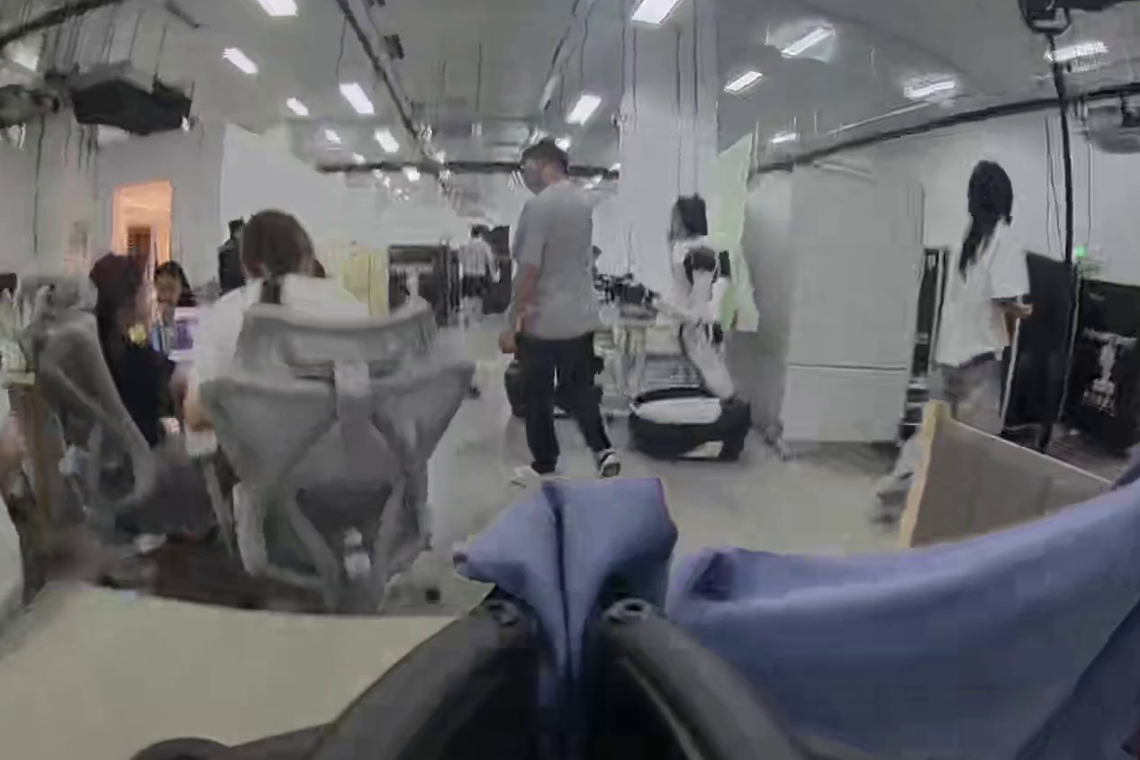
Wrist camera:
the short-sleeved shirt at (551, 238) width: 1.1 feet
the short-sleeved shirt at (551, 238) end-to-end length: 2.2 feet
